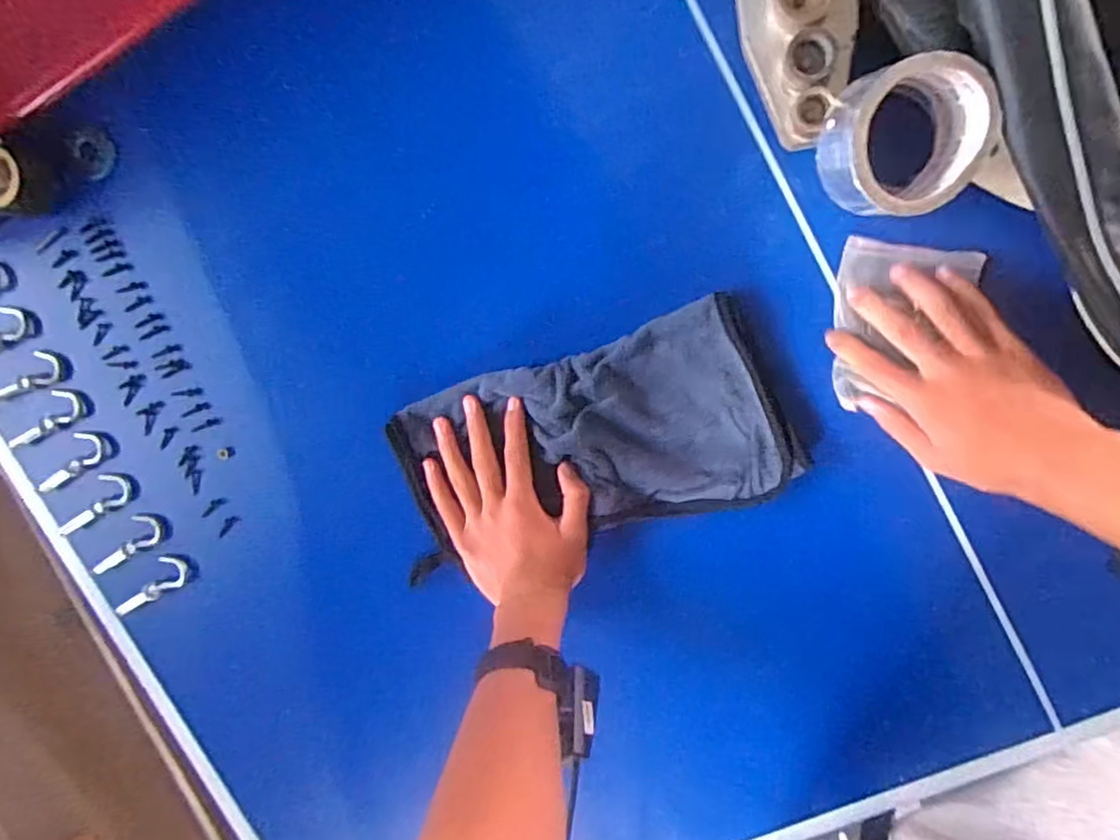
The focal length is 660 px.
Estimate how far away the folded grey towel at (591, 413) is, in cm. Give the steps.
Edge pixels: (410, 574), (798, 437)
Real size: about 34.1 cm
Apparent size = sqrt((798 - 410)^2 + (574 - 437)^2) = 411 px
Distance from the camera = focal length * real size / apparent size = 660 * 34.1 / 411 = 54.8 cm
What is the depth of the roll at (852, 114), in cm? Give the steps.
Edge pixels: (818, 137), (1001, 136)
Real size: about 11.7 cm
Apparent size = sqrt((1001 - 818)^2 + (137 - 136)^2) = 183 px
Distance from the camera = focal length * real size / apparent size = 660 * 11.7 / 183 = 42.2 cm
